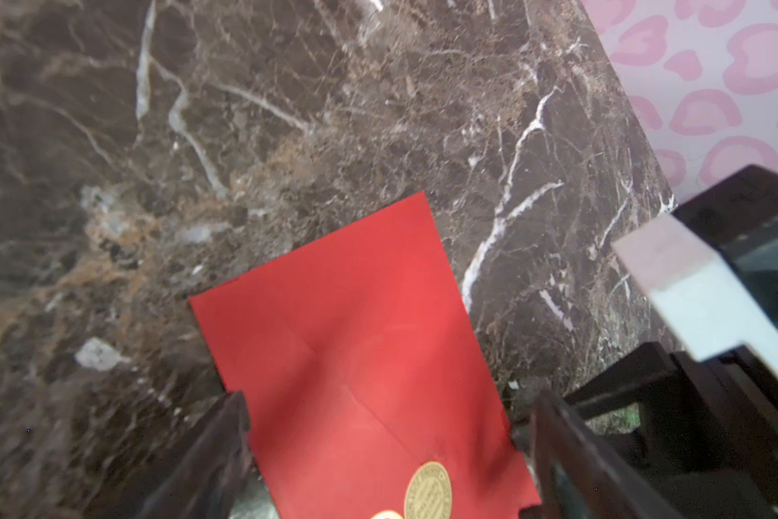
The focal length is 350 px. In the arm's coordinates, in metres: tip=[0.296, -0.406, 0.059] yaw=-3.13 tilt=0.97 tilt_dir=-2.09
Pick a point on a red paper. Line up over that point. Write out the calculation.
Red paper: pixel (340, 337)
Spot straight below the gripper: (319, 390)
Gap right in the picture ≈ 0.007 m
Gap up in the picture ≈ 0.018 m
Picture right, in the arm's axes = (cos(yaw), sin(yaw)) = (cos(-3.13), sin(-3.13)) = (-1.000, -0.012)
Picture up, in the arm's axes = (-sin(yaw), cos(yaw)) = (0.012, -1.000)
Move = gap right * picture right + gap up * picture up = 0.007 * (-1.000, -0.012) + 0.018 * (0.012, -1.000) = (-0.007, -0.018) m
Goal = tip + move = (0.296, -0.406) + (-0.007, -0.018) = (0.289, -0.424) m
Length of the move = sqrt((-0.007)^2 + (-0.018)^2) = 0.019 m
Already lined up (within 0.02 m)? 0.019 < 0.02, so yes
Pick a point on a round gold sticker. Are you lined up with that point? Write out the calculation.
Round gold sticker: pixel (429, 490)
Spot straight below the gripper: (319, 390)
Gap right in the picture ≈ 0.053 m
Gap up in the picture ≈ -0.040 m
Picture right, in the arm's axes = (cos(yaw), sin(yaw)) = (cos(-3.13), sin(-3.13)) = (-1.000, -0.012)
Picture up, in the arm's axes = (-sin(yaw), cos(yaw)) = (0.012, -1.000)
Move = gap right * picture right + gap up * picture up = 0.053 * (-1.000, -0.012) + (-0.040) * (0.012, -1.000) = (-0.053, 0.039) m
Goal = tip + move = (0.296, -0.406) + (-0.053, 0.039) = (0.243, -0.367) m
Length of the move = sqrt((-0.053)^2 + 0.039^2) = 0.066 m
Lined up (within 0.02 m)? 0.066 >= 0.02, so no
